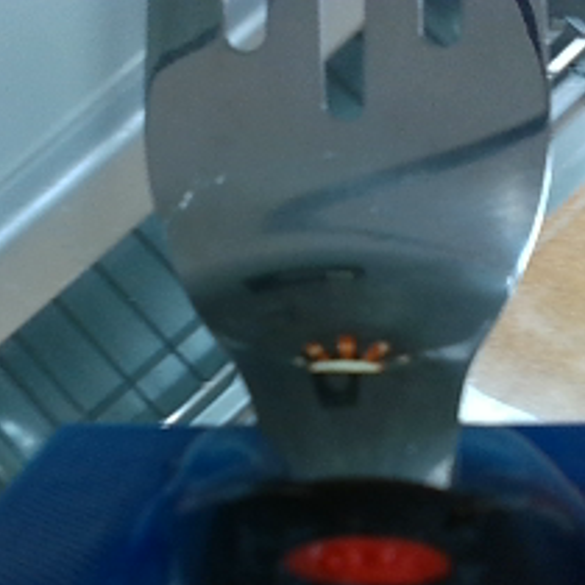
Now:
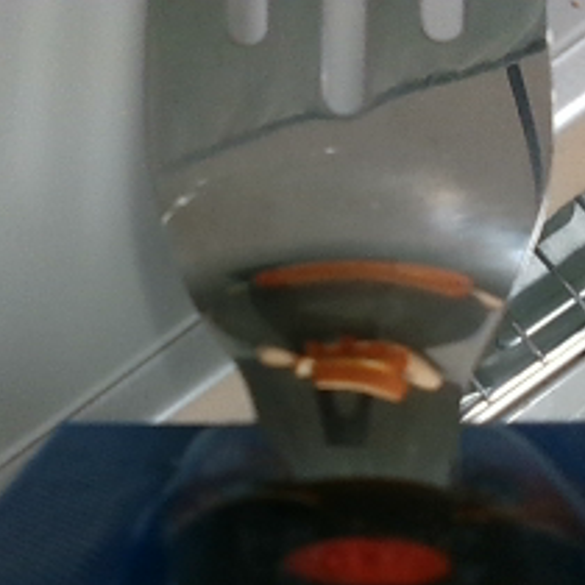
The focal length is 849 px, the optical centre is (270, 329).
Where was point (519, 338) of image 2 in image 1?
hidden
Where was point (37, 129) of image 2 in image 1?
out of view
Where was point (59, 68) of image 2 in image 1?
out of view
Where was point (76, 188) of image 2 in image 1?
out of view
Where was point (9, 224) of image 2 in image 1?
out of view
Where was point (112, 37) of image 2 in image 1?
out of view
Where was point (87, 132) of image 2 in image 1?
out of view
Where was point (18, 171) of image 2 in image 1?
out of view
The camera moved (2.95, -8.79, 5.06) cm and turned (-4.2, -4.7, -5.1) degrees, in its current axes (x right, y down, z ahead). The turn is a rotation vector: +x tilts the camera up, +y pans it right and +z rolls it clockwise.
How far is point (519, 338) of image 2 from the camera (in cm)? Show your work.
In image 1: hidden, so can't triangulate
Estimated depth ≈ 27.8 cm
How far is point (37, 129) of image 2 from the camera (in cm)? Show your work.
In image 1: out of view, so can't triangulate
Estimated depth ≈ 13.4 cm
